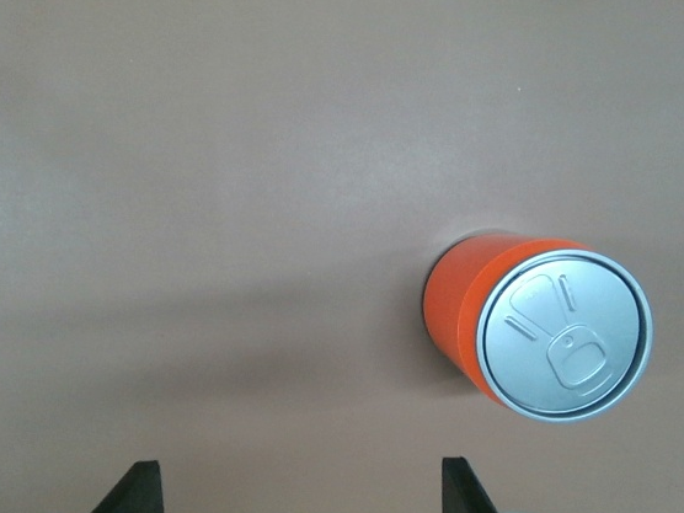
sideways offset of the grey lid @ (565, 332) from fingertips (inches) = right: 8.9
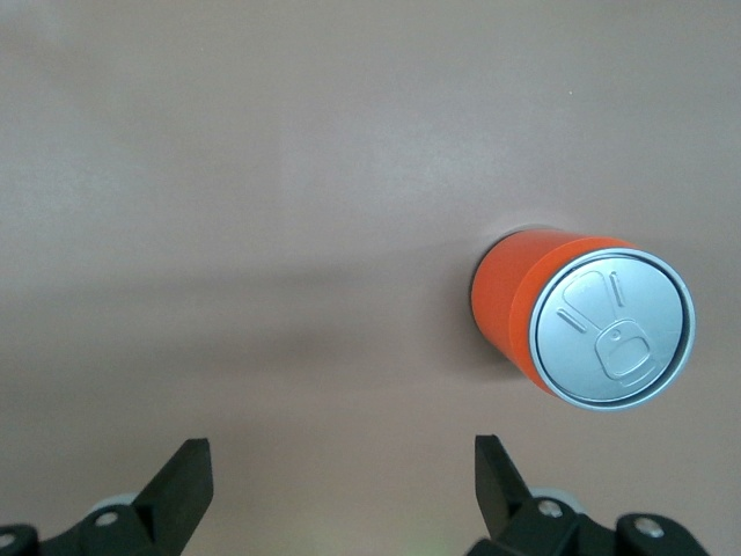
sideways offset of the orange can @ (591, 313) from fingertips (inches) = right: 8.8
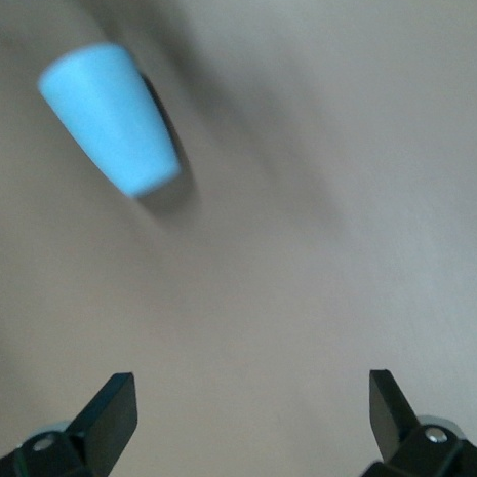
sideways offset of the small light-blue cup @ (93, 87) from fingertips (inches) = left: 5.2
